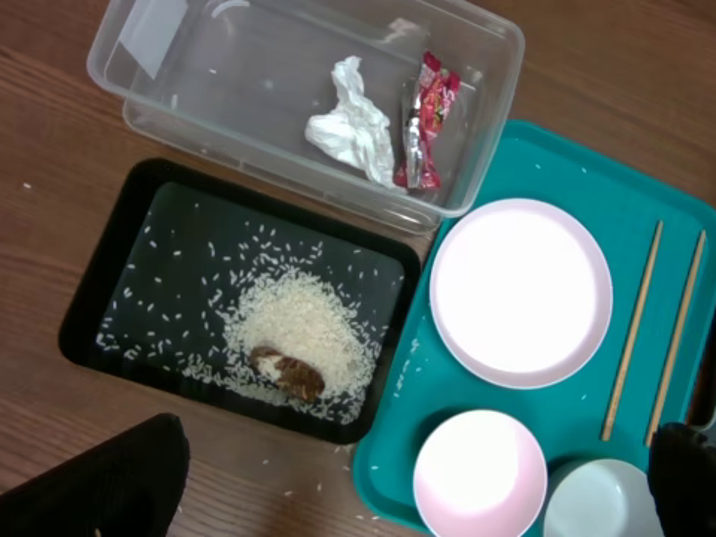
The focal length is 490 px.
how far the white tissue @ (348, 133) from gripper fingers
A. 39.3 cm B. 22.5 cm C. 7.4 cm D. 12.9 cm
A
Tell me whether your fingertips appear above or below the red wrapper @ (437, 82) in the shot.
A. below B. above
A
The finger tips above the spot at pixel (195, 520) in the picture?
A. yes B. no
A
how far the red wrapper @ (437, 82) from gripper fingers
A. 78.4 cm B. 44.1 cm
B
